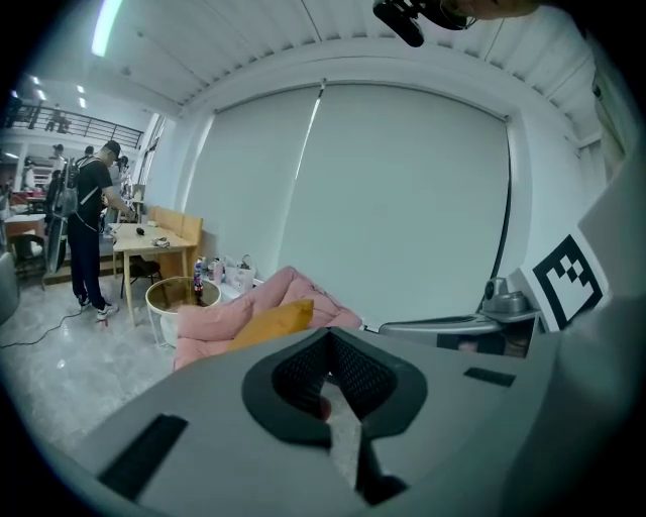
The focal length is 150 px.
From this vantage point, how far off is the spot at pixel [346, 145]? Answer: 103.7 centimeters.
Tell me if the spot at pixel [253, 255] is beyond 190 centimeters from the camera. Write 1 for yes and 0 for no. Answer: 0
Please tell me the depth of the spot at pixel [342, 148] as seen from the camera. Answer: 104.7 centimeters.
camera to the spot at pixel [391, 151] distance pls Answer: 95.3 centimeters.
